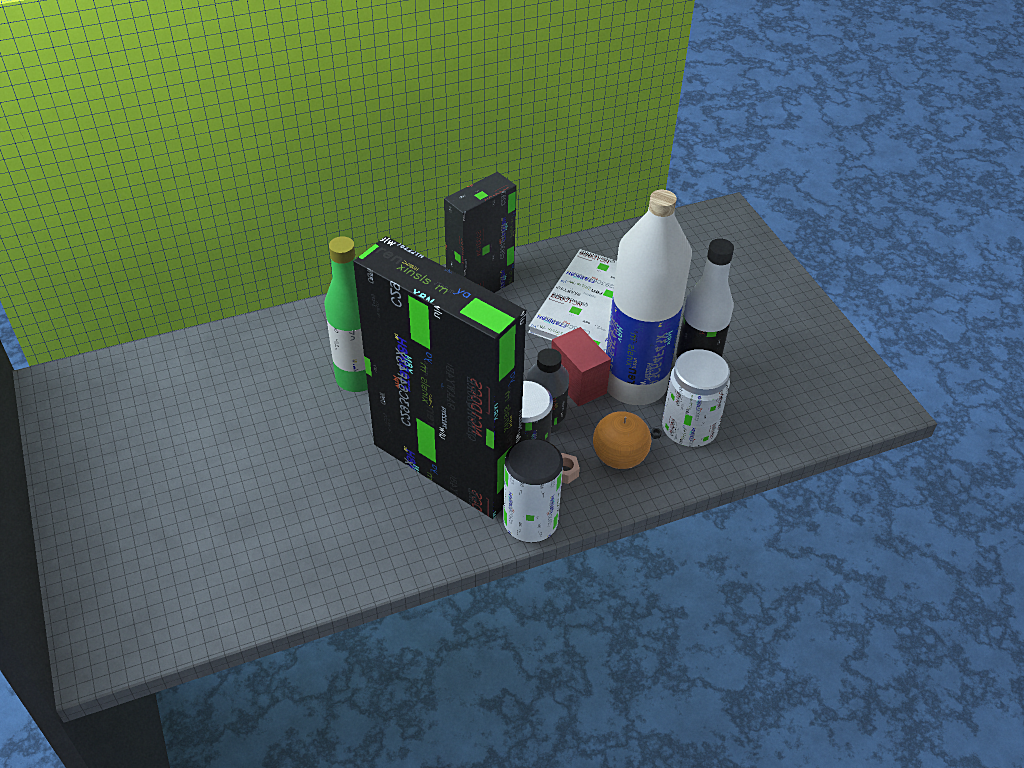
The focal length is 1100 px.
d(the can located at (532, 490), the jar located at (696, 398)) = 0.25 meters
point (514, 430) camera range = 1.26 meters
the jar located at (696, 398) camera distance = 1.34 meters
